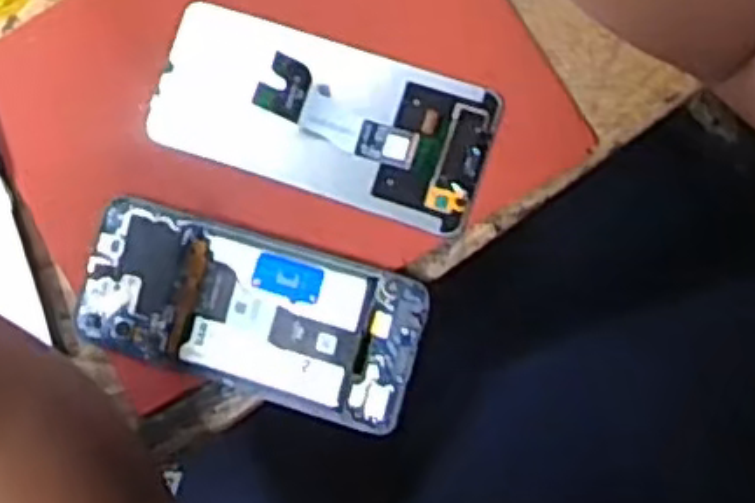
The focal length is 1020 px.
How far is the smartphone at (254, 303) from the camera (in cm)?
48.6
